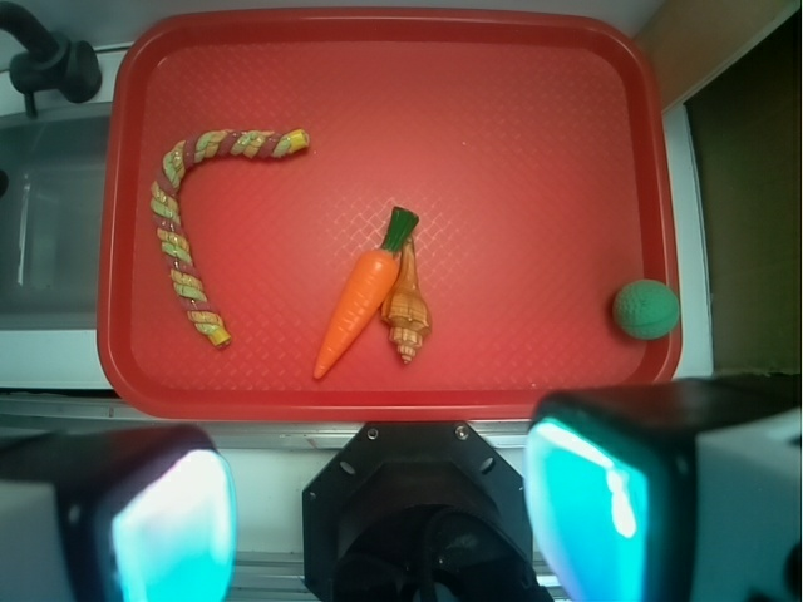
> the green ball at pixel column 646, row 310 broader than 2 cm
yes
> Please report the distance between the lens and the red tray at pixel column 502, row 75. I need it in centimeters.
30.9 cm
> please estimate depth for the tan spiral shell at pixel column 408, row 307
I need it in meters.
0.268 m
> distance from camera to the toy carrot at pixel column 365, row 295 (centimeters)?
27.3 cm
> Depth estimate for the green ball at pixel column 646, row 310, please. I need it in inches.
10.3 in
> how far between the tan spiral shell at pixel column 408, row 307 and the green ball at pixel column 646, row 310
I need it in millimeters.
155 mm
